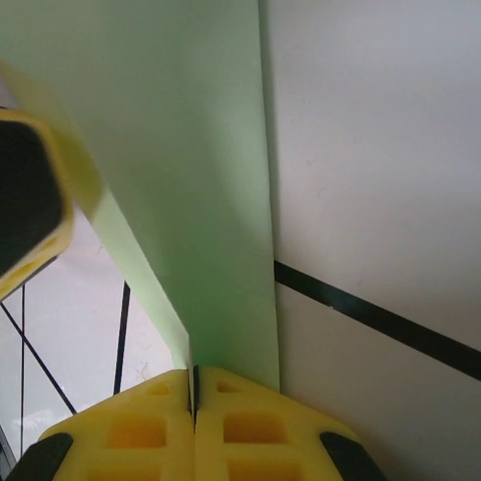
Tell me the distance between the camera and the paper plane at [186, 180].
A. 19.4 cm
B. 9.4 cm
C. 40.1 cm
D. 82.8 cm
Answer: B
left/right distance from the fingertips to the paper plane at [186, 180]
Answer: 0.2 cm to the left
